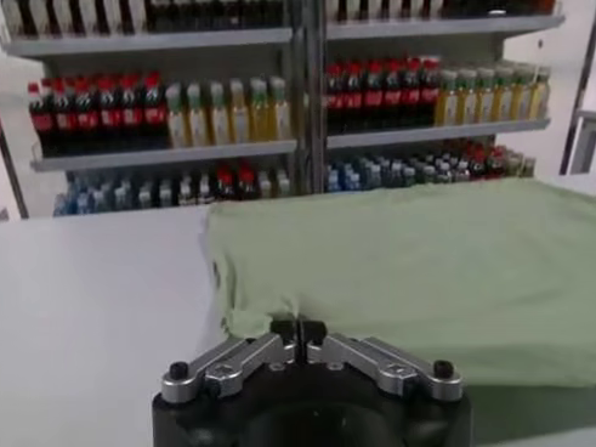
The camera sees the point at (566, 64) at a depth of 1.51 m.
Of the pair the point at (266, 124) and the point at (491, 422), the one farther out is the point at (266, 124).
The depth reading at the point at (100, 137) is 1.27 m.
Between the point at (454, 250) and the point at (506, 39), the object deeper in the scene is the point at (506, 39).
